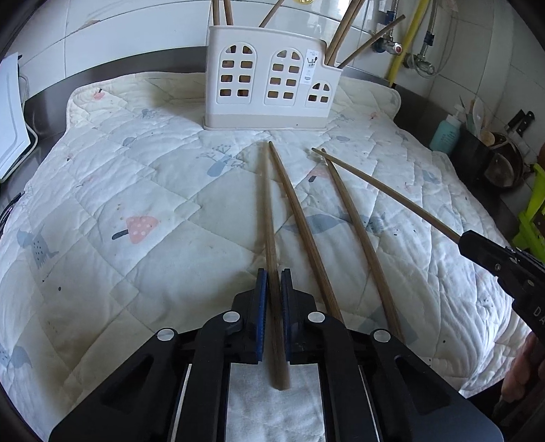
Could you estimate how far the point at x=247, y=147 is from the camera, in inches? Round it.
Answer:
I'd say 9 in.
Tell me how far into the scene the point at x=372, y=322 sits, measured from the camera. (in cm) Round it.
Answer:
The point at x=372, y=322 sits about 11 cm away.
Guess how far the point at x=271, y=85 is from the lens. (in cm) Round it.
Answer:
23 cm or so.
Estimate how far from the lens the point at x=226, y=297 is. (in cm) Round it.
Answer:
It's about 11 cm away.
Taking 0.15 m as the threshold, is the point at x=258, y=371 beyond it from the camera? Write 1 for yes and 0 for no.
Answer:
0
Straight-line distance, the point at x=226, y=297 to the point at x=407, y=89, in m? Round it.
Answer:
About 0.66 m, straight-line.
